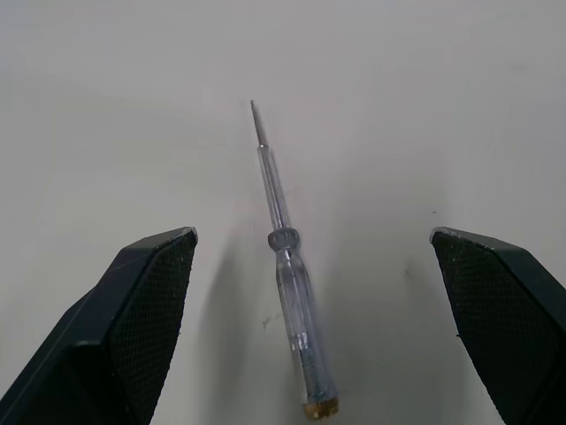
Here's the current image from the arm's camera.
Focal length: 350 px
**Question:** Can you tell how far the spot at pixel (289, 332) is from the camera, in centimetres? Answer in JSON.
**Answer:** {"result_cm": 12.7}

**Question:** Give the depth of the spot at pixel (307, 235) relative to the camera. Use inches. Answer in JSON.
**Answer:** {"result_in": 5.6}

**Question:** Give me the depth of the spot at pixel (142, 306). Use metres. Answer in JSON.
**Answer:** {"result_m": 0.065}

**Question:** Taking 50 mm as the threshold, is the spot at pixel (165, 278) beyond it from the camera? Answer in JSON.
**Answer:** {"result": true}

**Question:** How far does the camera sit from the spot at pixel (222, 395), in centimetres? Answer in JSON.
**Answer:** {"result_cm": 11.7}

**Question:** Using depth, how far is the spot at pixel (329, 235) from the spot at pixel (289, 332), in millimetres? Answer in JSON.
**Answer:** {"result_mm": 41}

